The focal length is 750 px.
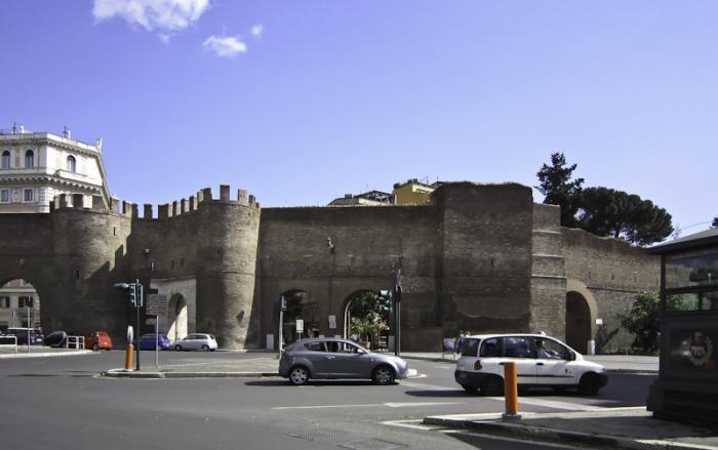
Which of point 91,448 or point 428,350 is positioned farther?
point 428,350

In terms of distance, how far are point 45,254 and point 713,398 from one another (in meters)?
47.5

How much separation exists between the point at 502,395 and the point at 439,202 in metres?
29.4

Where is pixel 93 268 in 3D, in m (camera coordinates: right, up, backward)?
(-17.43, -2.83, -49.19)

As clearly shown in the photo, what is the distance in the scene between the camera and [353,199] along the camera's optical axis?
75.2 m

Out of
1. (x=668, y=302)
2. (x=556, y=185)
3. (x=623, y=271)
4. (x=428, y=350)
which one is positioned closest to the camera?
(x=668, y=302)

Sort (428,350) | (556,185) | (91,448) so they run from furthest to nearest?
(556,185), (428,350), (91,448)

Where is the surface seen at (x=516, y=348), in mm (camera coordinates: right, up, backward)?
(3475, -2716, -16516)

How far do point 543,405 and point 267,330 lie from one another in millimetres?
34375

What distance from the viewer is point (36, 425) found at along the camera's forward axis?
10.6 metres

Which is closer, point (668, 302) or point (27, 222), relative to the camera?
point (668, 302)

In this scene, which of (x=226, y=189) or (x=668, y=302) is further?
(x=226, y=189)

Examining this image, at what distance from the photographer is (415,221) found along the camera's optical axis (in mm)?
46156

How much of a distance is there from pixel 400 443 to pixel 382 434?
2.70ft

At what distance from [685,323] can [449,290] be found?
3388 cm

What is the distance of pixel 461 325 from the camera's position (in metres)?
43.6

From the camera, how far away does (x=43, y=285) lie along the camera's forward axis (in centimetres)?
4944

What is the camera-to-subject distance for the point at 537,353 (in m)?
16.5

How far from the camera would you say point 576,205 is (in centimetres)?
6781

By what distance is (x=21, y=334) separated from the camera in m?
50.6

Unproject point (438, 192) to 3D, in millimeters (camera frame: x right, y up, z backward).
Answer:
(4850, 2002, -45656)

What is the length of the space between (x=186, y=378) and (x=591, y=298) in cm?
3393

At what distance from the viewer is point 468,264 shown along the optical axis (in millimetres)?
44219
